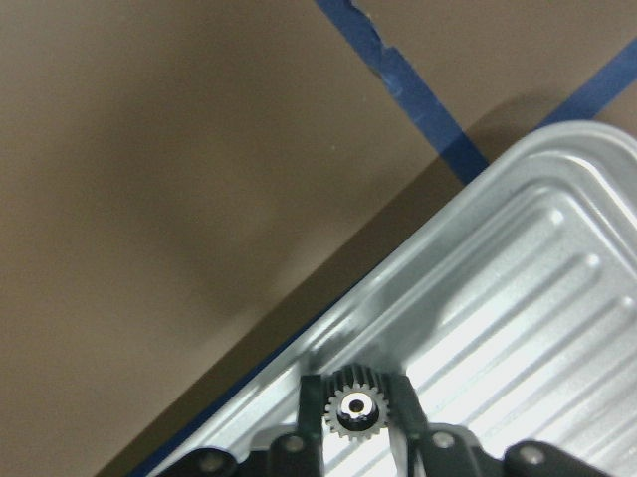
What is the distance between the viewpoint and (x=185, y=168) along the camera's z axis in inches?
5.60

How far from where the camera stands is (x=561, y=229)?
14.3cm

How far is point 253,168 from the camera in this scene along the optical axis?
14.2 cm

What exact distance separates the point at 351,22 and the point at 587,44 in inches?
2.77

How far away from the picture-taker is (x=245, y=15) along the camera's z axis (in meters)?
0.134

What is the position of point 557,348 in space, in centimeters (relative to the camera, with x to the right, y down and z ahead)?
(7.8, 3.6, 15.3)

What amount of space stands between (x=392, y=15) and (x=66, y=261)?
0.126 m

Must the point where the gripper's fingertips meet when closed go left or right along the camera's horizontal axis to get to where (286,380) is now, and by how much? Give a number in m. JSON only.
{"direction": "left", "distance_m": 0.023}

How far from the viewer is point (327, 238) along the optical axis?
0.146m

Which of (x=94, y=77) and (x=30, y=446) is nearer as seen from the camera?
(x=94, y=77)

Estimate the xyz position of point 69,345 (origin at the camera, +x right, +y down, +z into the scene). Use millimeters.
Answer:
(-83, 35, 153)

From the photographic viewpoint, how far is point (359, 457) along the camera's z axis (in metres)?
0.158

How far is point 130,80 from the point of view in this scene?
13.7 centimetres

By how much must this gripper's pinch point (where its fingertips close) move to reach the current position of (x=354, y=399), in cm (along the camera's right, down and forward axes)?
(-0.1, -0.9, -2.0)

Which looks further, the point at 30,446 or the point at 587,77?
the point at 30,446

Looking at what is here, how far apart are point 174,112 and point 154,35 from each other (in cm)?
2.3

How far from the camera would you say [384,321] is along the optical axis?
0.486 feet

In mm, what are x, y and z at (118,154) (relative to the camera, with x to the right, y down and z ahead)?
(-62, -26, 141)

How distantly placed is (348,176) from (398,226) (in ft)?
0.073

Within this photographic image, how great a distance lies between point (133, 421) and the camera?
157 mm

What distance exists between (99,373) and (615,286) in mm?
172

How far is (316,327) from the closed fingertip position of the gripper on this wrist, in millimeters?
34

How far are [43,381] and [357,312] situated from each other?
10.8 cm
